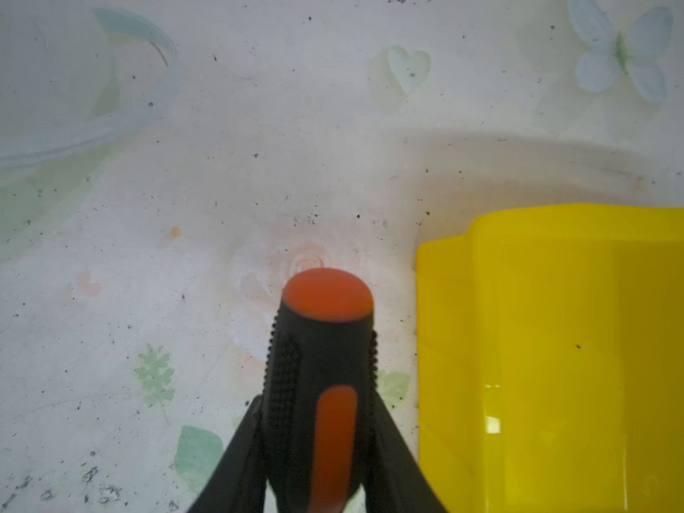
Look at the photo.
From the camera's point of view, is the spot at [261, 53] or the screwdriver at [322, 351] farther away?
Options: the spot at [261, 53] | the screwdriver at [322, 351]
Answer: the spot at [261, 53]
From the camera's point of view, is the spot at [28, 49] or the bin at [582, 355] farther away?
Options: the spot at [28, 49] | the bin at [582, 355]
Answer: the bin at [582, 355]
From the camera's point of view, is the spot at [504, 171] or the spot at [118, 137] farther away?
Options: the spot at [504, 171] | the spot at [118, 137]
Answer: the spot at [504, 171]
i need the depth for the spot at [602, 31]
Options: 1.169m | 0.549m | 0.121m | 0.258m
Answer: 0.258m
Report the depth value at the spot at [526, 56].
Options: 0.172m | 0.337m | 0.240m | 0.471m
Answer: 0.240m
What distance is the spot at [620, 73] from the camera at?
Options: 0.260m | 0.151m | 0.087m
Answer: 0.260m
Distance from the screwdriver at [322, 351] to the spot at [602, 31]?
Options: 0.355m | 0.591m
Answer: 0.355m
